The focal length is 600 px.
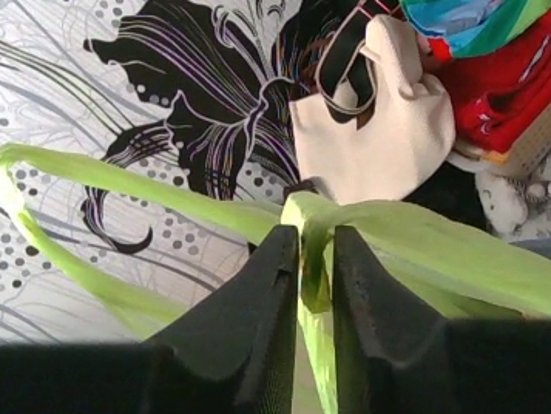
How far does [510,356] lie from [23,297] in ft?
2.77

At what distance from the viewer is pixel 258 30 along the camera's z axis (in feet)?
2.82

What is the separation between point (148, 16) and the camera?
0.78 metres

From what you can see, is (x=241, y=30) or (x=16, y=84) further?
(x=241, y=30)

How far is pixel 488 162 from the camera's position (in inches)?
26.73

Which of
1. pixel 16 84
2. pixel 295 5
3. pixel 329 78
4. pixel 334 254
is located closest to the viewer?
pixel 334 254

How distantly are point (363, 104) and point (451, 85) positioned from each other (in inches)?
5.32

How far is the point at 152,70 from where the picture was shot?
79.9cm

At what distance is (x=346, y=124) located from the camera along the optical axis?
2.748ft

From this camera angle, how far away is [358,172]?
82.6 centimetres

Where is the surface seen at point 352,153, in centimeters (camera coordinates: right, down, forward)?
(10.9, -7.5, 83.6)

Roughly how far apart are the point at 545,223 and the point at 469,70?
20.5cm

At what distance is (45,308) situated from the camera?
0.82 metres

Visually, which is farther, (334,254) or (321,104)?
(321,104)

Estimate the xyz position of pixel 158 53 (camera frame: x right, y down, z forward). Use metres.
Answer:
(-0.156, -0.205, 0.796)

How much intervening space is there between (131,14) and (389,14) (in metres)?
0.33

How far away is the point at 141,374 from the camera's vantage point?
0.112 feet

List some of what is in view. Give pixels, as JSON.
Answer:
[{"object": "bunched green strip", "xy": [315, 220]}]
